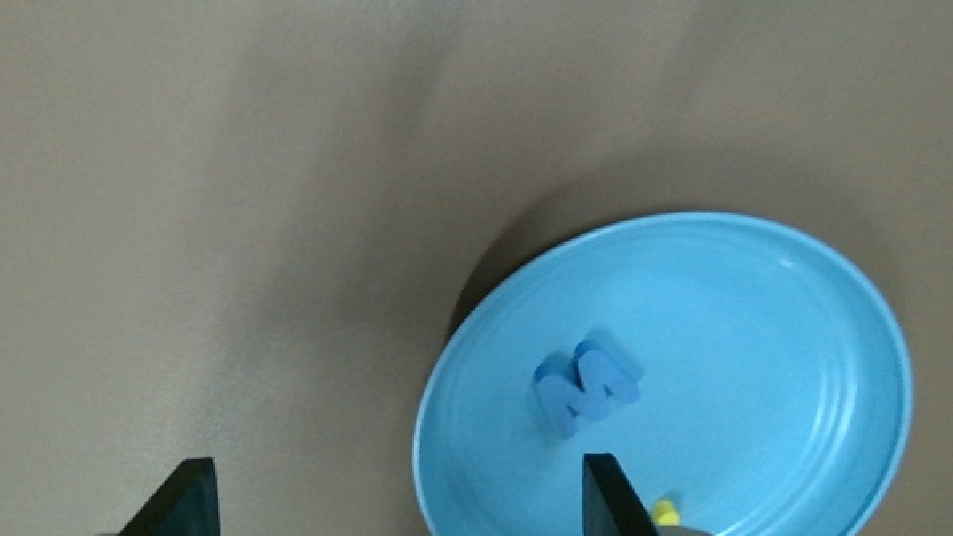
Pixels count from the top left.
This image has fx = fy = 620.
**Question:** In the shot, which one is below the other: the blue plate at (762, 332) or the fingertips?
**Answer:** The fingertips.

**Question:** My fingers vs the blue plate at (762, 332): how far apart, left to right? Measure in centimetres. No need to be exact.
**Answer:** 14 cm right.

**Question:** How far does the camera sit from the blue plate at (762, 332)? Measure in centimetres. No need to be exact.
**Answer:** 25 cm.

